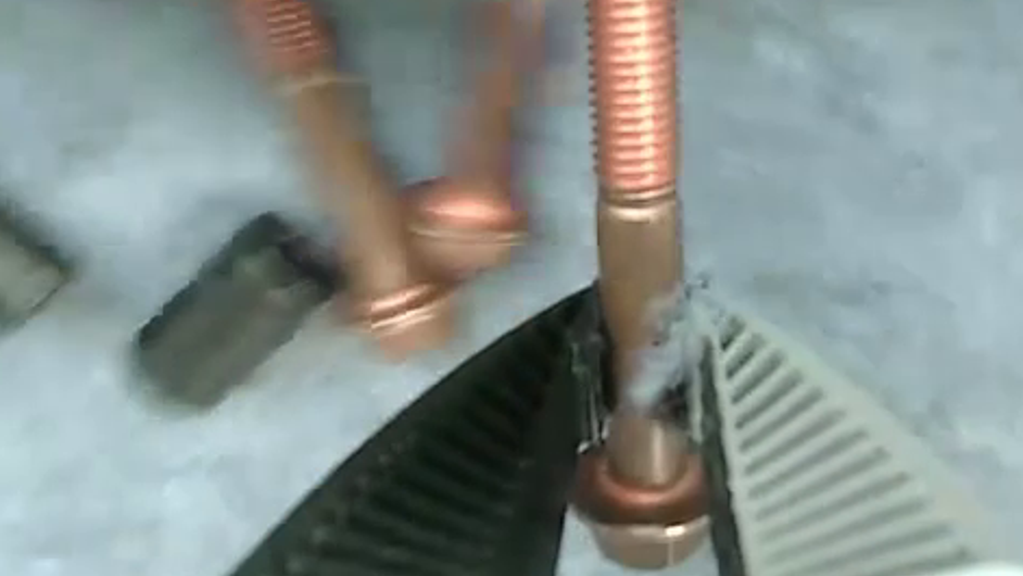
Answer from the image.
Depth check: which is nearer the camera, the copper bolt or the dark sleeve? the copper bolt
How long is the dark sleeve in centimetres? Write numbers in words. three centimetres
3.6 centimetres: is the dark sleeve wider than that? no
